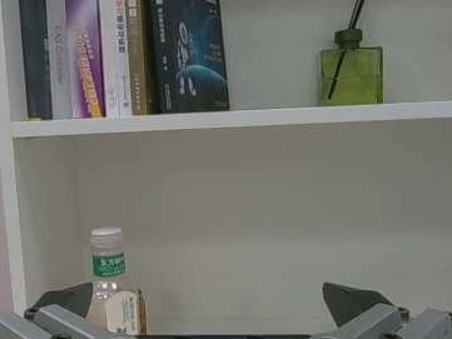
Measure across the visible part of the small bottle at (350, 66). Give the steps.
Real span ≈ 9.1 cm
Edge pixels: (321, 66), (382, 66)
Span in pixels = 382 − 321 = 61 px
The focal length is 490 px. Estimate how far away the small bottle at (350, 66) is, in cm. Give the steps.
Depth = focal length × real span / span in pixels = 490 × 9.1 / 61 = 73.1 cm
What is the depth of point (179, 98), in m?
0.625
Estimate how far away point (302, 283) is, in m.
0.825
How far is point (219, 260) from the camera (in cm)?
83.2
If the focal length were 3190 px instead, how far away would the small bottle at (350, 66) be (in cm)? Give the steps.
Depth = focal length × real span / span in pixels = 3190 × 9.1 / 61 = 475.9 cm
